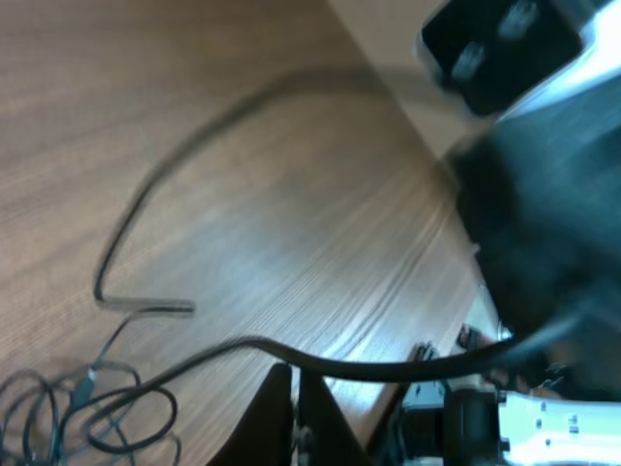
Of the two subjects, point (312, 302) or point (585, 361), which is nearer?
point (585, 361)

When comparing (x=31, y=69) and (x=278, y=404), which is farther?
(x=31, y=69)

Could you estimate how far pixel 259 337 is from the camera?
495mm

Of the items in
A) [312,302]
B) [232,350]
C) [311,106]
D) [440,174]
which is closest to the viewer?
[232,350]

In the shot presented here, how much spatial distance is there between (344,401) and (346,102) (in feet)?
1.688

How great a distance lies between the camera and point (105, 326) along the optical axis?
396 mm

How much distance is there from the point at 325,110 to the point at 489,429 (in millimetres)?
532

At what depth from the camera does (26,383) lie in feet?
1.126

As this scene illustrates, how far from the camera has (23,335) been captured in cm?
35.4

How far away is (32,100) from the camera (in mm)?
429

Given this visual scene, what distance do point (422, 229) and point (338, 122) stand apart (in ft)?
0.819

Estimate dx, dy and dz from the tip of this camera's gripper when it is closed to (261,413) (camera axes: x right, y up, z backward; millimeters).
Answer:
(-4, 5, 27)

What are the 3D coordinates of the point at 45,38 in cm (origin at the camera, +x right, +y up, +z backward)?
(-29.8, 22.0, -46.1)

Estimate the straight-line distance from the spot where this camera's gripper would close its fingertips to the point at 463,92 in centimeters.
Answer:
11.1

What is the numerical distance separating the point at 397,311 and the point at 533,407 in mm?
254

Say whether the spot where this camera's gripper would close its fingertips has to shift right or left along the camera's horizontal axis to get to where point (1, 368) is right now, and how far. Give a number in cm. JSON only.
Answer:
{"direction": "left", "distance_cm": 25.2}

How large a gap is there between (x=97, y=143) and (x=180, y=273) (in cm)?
17.1

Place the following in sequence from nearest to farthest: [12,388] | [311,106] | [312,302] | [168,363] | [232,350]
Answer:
[12,388]
[168,363]
[232,350]
[312,302]
[311,106]

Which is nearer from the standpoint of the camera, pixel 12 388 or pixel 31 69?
pixel 12 388

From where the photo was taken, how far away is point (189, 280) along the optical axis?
466 millimetres

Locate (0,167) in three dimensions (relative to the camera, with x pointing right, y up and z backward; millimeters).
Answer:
(-295, 62, -388)

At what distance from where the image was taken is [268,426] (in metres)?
0.064

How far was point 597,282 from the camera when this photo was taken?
2.33 inches

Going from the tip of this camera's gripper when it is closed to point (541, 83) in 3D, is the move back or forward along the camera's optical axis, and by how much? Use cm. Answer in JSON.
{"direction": "forward", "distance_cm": 3.6}

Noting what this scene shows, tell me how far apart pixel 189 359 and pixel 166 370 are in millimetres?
27

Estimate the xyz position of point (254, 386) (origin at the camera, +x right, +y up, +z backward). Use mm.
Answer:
(-64, -172, -469)

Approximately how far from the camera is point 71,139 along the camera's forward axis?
0.440 metres
